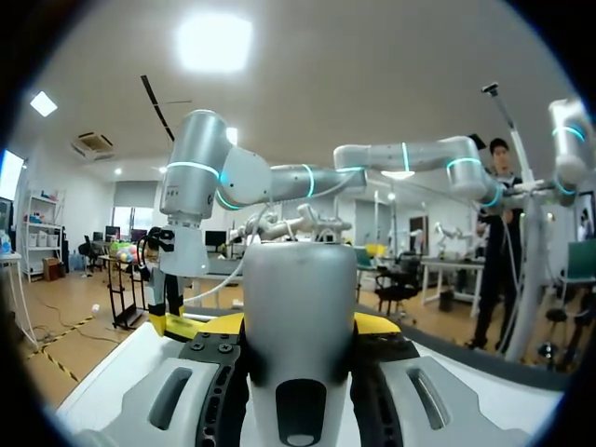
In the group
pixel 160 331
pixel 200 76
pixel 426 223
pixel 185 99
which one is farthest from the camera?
pixel 426 223

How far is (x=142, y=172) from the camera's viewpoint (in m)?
3.834

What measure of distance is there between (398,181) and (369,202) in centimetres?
138.5

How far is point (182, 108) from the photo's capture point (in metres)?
1.862

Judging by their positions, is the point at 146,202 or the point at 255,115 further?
the point at 146,202

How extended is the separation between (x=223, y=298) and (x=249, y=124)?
269.5cm

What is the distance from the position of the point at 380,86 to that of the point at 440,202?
3.798 m

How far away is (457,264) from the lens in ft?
7.109

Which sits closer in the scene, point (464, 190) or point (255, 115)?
point (464, 190)

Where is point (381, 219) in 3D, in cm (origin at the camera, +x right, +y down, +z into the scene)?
(215.6, -30.3, 511.6)

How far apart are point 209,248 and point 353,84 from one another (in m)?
4.276

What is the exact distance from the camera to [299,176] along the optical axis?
47.5 cm

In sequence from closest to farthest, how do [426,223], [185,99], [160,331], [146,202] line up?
[160,331], [185,99], [146,202], [426,223]

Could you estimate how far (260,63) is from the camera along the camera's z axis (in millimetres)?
1364

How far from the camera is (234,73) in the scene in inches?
56.94

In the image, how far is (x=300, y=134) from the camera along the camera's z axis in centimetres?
283.4

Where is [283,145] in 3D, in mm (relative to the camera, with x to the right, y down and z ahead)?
(-334, -1475, 3206)

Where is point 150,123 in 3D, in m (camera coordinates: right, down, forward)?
(-2.287, -1.608, 1.962)

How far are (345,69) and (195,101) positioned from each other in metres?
1.786

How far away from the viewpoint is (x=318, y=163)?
3.912 metres

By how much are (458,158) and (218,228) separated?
4952 mm

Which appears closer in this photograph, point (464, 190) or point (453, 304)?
point (464, 190)

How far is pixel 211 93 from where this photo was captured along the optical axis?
1.711 meters
